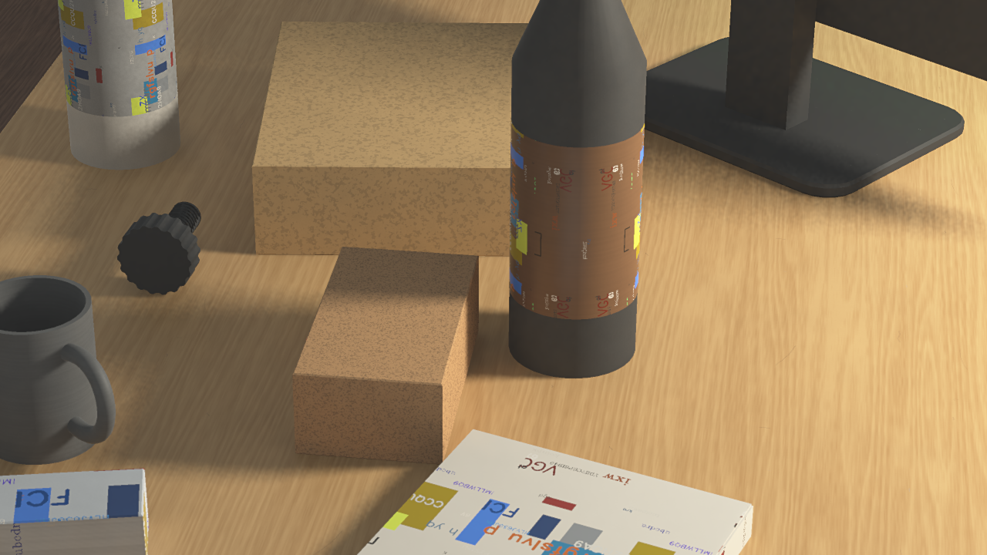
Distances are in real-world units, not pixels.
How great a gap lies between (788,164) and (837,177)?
3.7 cm

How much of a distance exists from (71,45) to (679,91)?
437 mm

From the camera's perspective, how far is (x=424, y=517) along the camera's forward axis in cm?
125.1

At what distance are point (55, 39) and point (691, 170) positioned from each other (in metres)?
2.17

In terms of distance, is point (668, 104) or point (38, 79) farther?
point (38, 79)

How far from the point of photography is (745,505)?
126.3 cm

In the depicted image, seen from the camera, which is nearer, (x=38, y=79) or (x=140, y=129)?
(x=140, y=129)

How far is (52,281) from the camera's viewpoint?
1.34m

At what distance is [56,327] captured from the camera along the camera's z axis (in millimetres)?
1295

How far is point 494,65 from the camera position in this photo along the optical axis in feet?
5.41

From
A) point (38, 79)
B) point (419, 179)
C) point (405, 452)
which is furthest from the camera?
point (38, 79)

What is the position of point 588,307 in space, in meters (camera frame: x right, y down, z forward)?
(0.055, 0.018, 1.390)

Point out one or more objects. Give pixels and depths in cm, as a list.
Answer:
- bolt [161,250]: 148.0 cm
- box [386,139]: 154.6 cm

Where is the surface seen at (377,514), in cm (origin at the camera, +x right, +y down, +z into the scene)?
(-6.2, 12.7, 128.9)

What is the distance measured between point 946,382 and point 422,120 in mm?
386

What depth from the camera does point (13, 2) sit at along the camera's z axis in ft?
12.41

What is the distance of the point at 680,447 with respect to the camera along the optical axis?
1.35 m

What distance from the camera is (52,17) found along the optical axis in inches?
146.91
